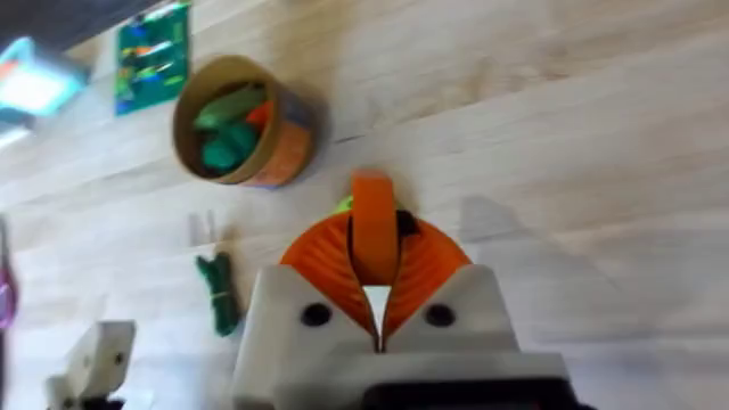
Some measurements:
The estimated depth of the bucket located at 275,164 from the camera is 443 mm.
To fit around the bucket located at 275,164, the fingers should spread 149 mm.
